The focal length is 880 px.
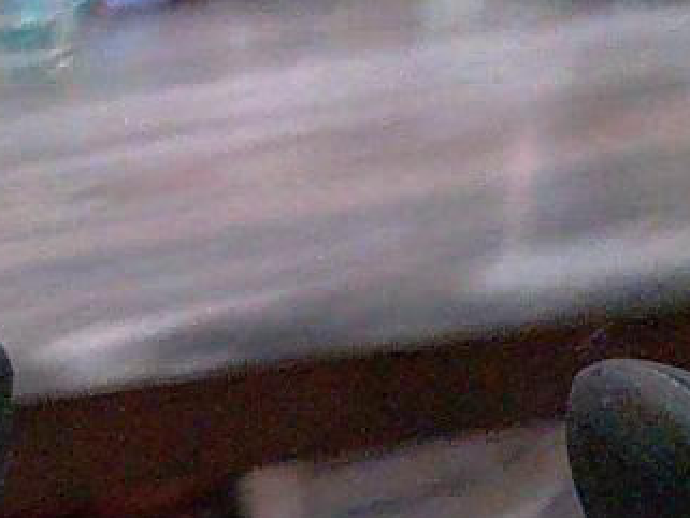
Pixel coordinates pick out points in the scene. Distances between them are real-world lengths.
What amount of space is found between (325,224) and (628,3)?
37.5cm

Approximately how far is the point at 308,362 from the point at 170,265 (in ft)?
0.220

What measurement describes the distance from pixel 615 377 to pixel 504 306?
171 mm

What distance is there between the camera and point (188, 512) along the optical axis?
0.897 m

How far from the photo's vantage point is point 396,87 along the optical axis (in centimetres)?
45.3

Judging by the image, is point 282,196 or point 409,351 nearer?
point 409,351

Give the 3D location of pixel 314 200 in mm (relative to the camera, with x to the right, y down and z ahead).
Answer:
(-12, -21, 331)

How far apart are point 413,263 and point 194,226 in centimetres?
8.0

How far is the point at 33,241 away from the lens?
0.302 metres

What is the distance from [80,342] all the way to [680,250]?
0.630ft

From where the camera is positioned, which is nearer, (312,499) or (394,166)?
(394,166)

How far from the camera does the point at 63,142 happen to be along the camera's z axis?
1.286 ft

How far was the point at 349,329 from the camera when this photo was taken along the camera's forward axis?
0.256 meters

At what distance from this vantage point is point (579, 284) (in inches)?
10.95

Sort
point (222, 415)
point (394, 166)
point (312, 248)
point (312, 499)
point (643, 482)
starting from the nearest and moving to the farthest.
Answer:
point (643, 482), point (222, 415), point (312, 248), point (394, 166), point (312, 499)

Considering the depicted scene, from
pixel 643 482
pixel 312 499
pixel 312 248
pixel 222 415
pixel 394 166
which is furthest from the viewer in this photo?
pixel 312 499

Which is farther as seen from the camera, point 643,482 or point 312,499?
point 312,499

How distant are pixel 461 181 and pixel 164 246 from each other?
0.119 metres

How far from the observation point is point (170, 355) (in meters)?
0.244

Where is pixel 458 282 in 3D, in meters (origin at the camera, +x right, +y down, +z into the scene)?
(0.035, 0.008, 0.279)

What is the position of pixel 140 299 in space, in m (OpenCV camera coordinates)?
(-0.064, 0.013, 0.267)

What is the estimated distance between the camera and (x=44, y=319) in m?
0.256

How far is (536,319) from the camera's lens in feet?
0.865
